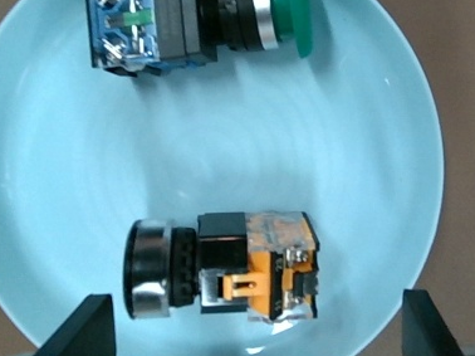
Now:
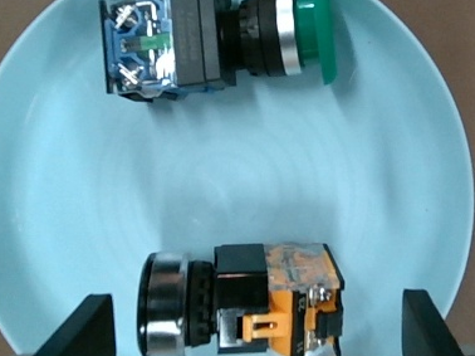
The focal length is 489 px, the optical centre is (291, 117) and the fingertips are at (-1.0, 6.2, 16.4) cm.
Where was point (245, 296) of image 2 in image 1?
[225, 258]
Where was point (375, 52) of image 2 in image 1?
[349, 28]
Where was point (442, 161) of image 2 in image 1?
[414, 134]
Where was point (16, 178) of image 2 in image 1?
[7, 152]
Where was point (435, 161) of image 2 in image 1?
[407, 134]
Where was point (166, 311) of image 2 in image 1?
[150, 272]
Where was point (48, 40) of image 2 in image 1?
[35, 18]
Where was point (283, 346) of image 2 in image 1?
[262, 304]
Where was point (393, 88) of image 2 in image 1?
[368, 63]
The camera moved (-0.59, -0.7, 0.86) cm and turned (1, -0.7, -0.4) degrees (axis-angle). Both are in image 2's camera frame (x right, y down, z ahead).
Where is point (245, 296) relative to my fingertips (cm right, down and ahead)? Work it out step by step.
In image 1: (225, 258)
Lens distortion: small
Without the rotation = (225, 258) rotated by (-1, 0.7, 0.4) degrees = (230, 267)
Parallax in y = 267 - 296 = -29 px
Pixels from centre = 267 - 117 = 150 px
Depth = (focal length · move down - pixels from centre · move ahead) / parallax = (489 · (-0.7) - 150 · 0.86) / (-29) = (-342.3 - 129) / (-29) = -471.3 / (-29) = 16.3 cm
Right of the camera = (x - centre x) · depth / focal length = (245 - 291) · 16.3 / 489 = -1.5 cm
Down from the camera = (y - centre y) · depth / focal length = (296 - 117) · 16.3 / 489 = 6.0 cm
From the fingertips = (right, down, depth) - fingertips = (-1.5, 6.0, 16.3) - (-1.0, 6.2, 16.4) = (-0.5, -0.2, -0.1) cm
Between the fingers? yes
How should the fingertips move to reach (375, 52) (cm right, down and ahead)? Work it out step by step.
In image 1: (349, 28)
Lens distortion: small
Without the rotation = (349, 28) rotated by (-1, 0.7, 0.4) degrees = (355, 37)
Parallax in x = 355 - 375 = -20 px
Pixels from centre = 355 - 291 = 64 px
Depth = (focal length · move right - pixels from centre · move ahead) / parallax = (489 · (-0.59) - 64 · 0.86) / (-20) = (-288.51 - 55.04) / (-20) = -343.55 / (-20) = 17.2 cm
Right of the camera = (x - centre x) · depth / focal length = (375 - 291) · 17.2 / 489 = 3.0 cm
Down from the camera = (y - centre y) · depth / focal length = (52 - 117) · 17.2 / 489 = -2.3 cm
From the fingertips = (right, down, depth) - fingertips = (3.0, -2.3, 17.2) - (-1.0, 6.2, 16.4) = (4.0, -8.5, 0.8) cm
Between the fingers? no
